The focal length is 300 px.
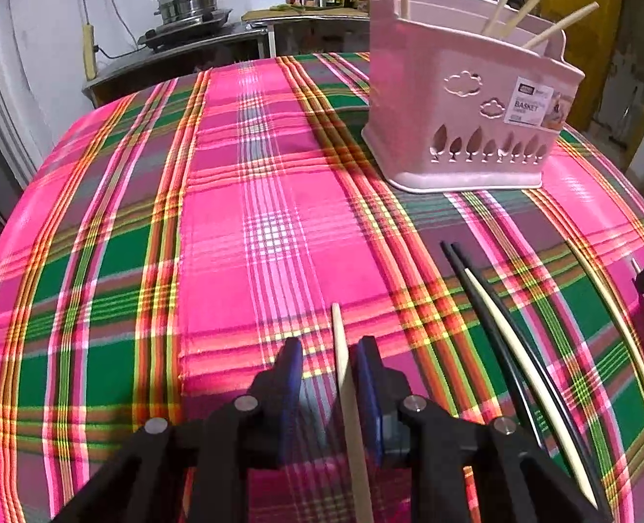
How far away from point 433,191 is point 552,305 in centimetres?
10.7

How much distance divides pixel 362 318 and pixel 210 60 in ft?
3.864

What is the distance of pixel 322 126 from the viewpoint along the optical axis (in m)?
0.247

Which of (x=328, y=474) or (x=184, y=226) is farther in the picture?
(x=184, y=226)

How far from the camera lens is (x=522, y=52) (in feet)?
0.361

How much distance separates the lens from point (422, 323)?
0.133 metres

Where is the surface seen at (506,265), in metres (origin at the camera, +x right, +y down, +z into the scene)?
(0.108, 0.002, 0.152)

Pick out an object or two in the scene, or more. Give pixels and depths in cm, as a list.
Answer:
- wooden chopstick (349, 421): 10.7 cm
- plaid tablecloth (260, 226): 17.2 cm
- pink basket (469, 95): 13.7 cm

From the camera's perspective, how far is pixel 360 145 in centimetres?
22.7

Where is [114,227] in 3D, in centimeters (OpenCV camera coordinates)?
(-15.0, -2.5, 17.9)

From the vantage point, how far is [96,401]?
106 mm

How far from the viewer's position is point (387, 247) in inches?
6.32

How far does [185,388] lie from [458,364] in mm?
122

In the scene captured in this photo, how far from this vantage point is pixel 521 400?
0.342 ft

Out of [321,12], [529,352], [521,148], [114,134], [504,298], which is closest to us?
[529,352]

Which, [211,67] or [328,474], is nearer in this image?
[328,474]

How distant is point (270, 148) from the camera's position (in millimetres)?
225

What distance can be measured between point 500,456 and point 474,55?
0.174 m
